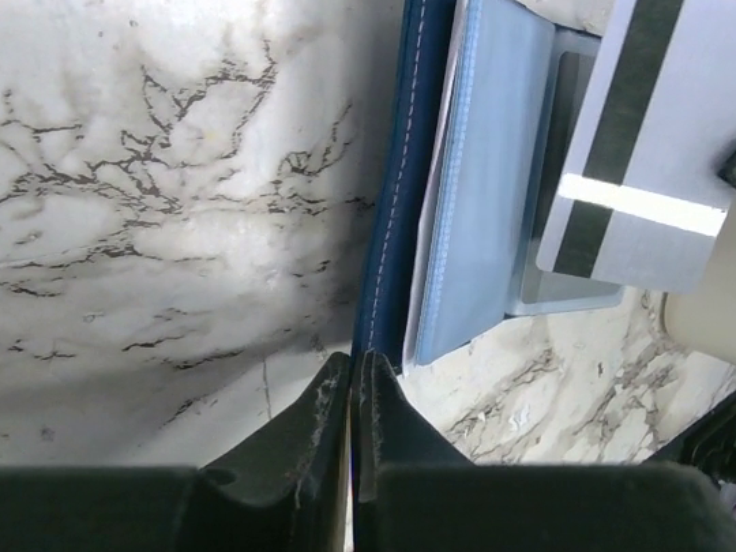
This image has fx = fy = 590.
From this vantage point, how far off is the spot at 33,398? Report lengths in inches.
The camera is 4.8 inches from the spot at 33,398.
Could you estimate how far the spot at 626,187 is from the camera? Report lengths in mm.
Roughly 175 millimetres.
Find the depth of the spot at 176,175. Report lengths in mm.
128 millimetres from the camera.
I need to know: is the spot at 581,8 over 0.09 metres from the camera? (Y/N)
Y
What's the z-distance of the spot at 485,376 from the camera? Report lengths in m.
The depth is 0.227 metres.
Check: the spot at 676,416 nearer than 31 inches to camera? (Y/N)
Y
